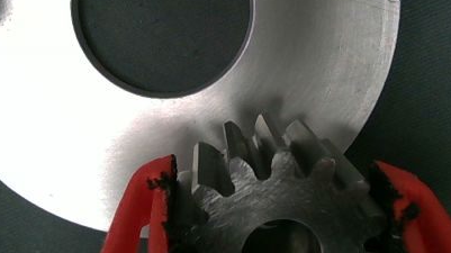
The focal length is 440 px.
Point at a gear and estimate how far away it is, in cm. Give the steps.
Position in the image: (281, 245)
Endpoints: (183, 223), (383, 227)
Size in the image = sqrt((383 - 183)^2 + (227 - 223)^2) = 200 px
Real size ≈ 3.7 cm
Depth = focal length * real size / size in the image = 440 * 3.7 / 200 = 8.1 cm
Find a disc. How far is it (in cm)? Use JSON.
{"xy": [313, 65], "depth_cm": 12.5}
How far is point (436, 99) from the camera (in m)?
0.14
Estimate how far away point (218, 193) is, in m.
0.08
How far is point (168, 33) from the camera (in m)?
0.13
